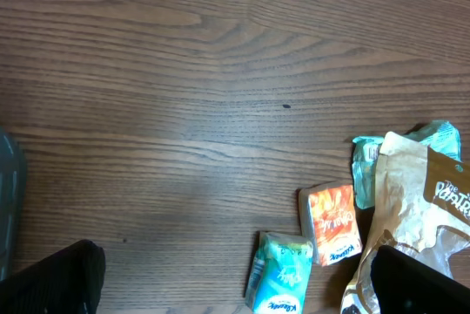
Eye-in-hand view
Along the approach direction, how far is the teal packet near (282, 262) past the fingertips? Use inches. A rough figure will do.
Approx. 5 inches.
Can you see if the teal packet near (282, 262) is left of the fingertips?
no
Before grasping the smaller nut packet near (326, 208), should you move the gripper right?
yes
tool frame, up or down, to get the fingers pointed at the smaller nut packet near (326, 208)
For pointing at the smaller nut packet near (326, 208), the required vertical shift in the end effector's frame is down.
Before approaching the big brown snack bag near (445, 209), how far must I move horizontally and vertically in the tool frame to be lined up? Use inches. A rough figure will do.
The gripper should go 8 inches to the right and 3 inches down.
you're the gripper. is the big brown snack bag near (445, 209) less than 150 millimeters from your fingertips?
no
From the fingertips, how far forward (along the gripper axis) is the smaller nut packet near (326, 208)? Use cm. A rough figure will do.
16 centimeters or so.
